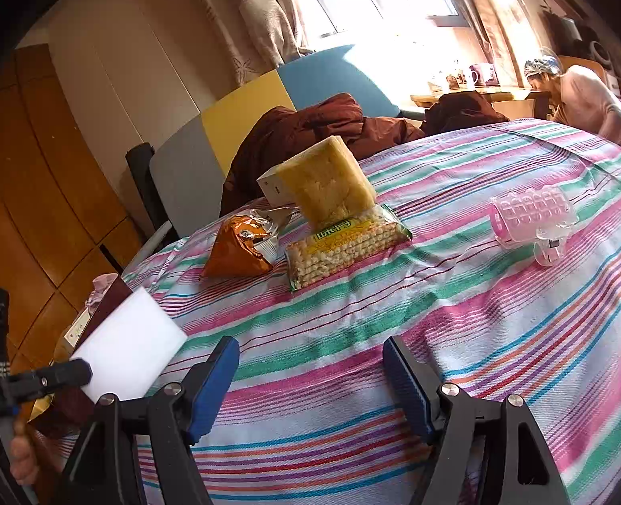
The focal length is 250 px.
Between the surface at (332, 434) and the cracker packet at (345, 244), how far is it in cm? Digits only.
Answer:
13.0
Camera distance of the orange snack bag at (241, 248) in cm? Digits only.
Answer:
21.0
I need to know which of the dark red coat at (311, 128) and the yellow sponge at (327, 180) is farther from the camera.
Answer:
dark red coat
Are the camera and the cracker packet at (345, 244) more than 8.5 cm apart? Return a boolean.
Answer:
True
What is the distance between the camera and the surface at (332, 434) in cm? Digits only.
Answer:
9.0
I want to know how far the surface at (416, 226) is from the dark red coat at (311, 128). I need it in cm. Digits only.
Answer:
25.7
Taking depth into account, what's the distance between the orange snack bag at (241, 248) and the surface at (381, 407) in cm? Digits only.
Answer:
16.7
